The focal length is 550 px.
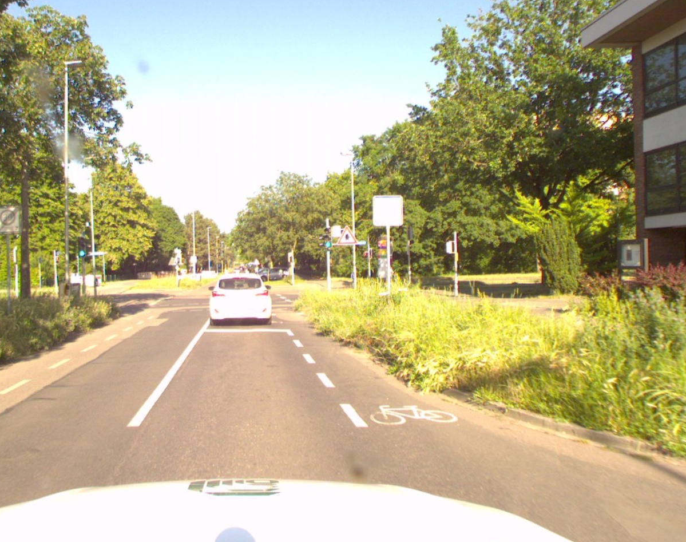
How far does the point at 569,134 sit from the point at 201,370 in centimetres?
2094

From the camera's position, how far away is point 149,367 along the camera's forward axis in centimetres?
861

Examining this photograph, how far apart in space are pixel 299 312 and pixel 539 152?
13719mm

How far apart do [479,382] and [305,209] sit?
2212 inches

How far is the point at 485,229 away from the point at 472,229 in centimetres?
106

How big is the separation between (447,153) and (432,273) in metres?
32.6

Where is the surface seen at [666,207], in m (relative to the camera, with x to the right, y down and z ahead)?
(11.21, -2.26, 22.95)

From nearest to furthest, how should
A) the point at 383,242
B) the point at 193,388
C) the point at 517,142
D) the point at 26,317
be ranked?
1. the point at 193,388
2. the point at 26,317
3. the point at 517,142
4. the point at 383,242

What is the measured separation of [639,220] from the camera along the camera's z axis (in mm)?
22978

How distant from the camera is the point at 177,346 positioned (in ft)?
36.6

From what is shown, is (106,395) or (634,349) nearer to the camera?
(634,349)

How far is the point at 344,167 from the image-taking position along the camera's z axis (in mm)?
68481

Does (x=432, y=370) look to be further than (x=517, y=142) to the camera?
No

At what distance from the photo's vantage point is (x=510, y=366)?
6559 millimetres

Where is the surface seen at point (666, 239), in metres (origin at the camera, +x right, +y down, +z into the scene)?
(11.67, -1.18, 23.92)

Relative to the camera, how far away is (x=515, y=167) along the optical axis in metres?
30.0

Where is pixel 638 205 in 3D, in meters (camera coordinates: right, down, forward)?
(10.81, -2.48, 24.09)

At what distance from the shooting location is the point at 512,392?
6471 mm

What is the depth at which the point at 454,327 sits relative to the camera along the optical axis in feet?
33.1

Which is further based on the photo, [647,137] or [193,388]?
[647,137]

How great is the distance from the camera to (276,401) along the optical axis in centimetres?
654

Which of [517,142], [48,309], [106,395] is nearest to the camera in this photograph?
[106,395]

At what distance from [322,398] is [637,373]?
3.10 metres
